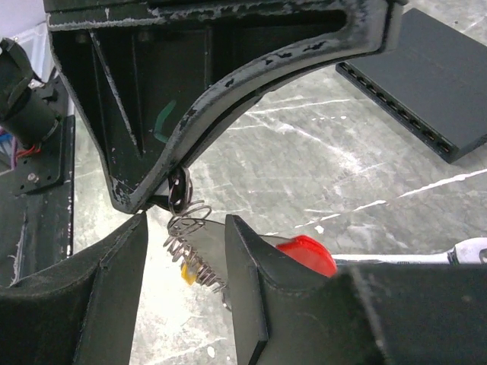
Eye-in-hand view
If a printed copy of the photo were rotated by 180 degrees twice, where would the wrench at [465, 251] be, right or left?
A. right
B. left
A
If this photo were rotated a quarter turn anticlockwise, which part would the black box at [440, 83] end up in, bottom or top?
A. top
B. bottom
A
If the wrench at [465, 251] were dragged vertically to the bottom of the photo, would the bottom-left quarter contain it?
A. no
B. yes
A
